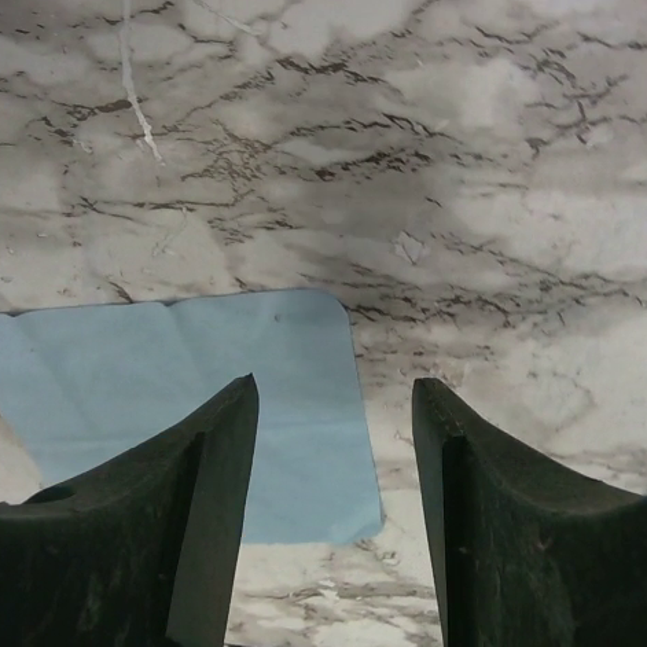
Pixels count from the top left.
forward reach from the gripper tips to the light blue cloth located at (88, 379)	2.7 cm
